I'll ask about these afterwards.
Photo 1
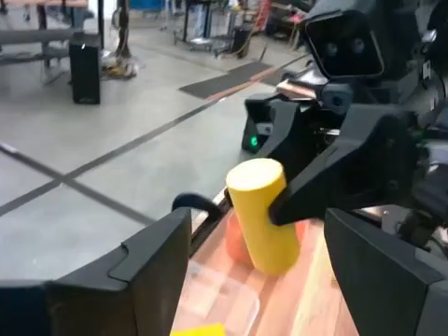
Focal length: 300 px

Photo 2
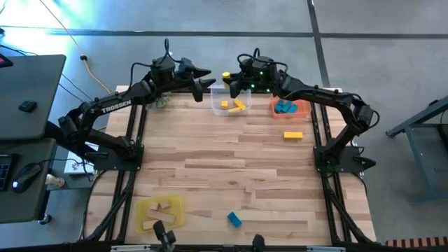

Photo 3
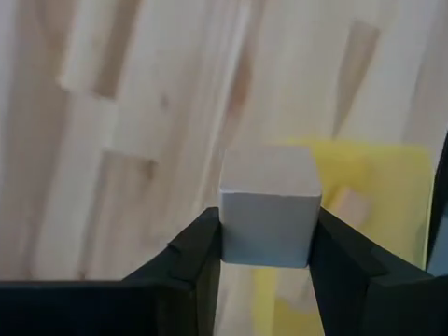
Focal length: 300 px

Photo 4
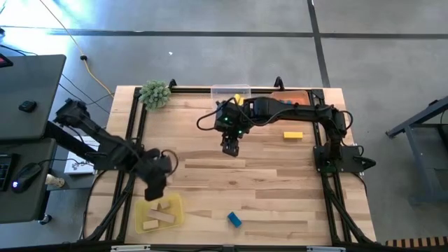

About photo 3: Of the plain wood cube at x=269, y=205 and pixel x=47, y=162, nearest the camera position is the plain wood cube at x=269, y=205.
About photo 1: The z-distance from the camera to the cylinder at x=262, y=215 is 6.1 inches.
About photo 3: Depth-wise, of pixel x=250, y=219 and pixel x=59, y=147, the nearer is pixel x=250, y=219.
